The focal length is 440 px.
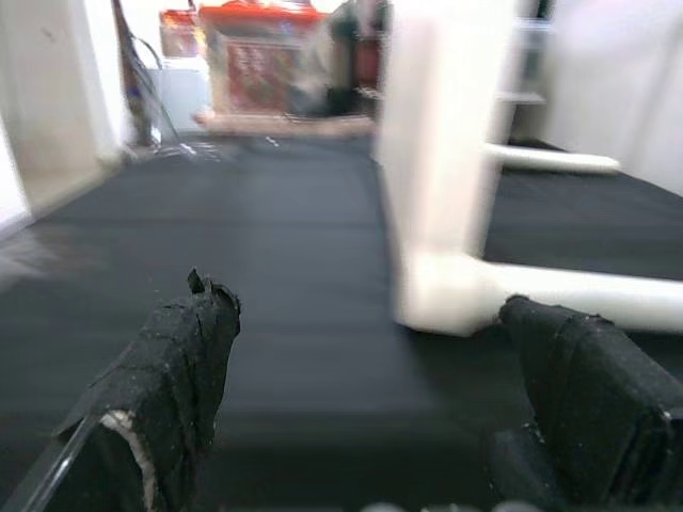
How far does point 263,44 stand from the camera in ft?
3.865

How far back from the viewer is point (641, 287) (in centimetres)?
25.9

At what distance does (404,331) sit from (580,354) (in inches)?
8.04

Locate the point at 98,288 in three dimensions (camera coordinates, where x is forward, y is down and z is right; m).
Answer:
(0.319, 0.022, -0.183)

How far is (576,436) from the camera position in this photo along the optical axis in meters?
0.076

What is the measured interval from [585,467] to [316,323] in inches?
8.69

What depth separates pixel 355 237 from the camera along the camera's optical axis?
42.9 cm

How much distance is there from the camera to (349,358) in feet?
0.825

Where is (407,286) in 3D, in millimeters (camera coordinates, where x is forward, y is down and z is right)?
(270, 17, 38)

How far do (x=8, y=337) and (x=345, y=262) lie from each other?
0.776 ft

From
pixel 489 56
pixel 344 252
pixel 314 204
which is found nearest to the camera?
pixel 489 56

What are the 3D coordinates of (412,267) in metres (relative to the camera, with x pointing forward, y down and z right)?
(0.264, 0.005, 0.040)

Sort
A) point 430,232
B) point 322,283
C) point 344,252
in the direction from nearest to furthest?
point 430,232 → point 322,283 → point 344,252

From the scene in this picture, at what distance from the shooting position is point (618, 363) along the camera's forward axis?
69mm

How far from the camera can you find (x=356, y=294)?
0.323 m

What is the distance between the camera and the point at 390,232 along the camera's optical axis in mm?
440

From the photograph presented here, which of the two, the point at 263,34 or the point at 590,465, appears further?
the point at 263,34

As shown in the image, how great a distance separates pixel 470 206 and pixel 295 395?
136 mm

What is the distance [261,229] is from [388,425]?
27.8 centimetres

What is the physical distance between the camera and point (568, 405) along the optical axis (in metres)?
0.078

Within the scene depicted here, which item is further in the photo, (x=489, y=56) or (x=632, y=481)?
(x=489, y=56)

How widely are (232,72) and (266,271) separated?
40.47 inches
